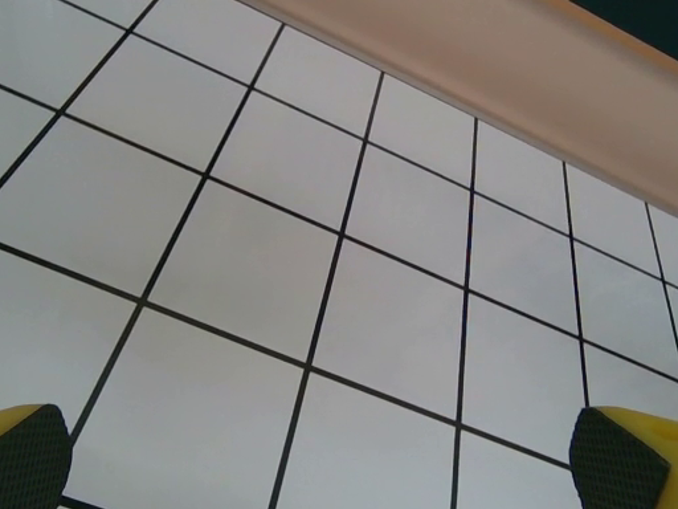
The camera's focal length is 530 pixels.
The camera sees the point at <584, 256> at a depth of 456 mm.
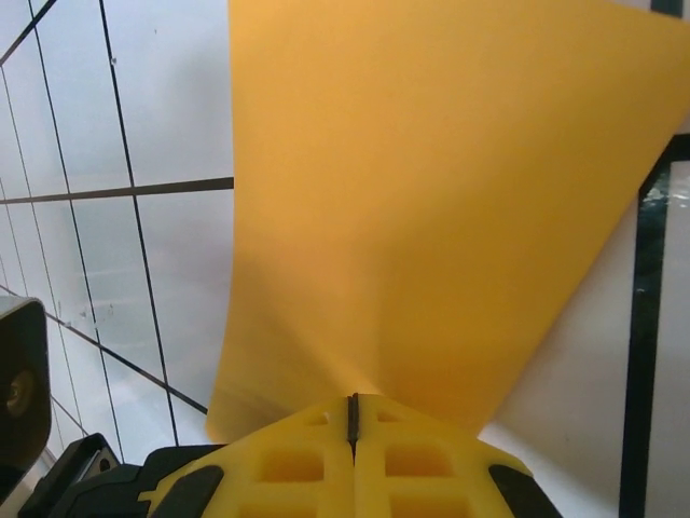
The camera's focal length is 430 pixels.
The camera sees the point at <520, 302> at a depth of 87 mm.
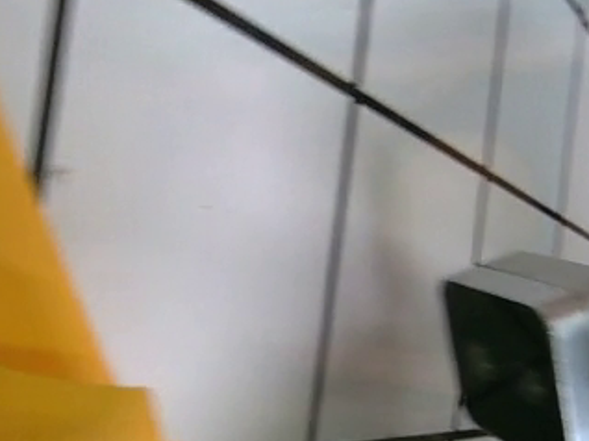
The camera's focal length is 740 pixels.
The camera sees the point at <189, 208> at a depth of 156 mm.
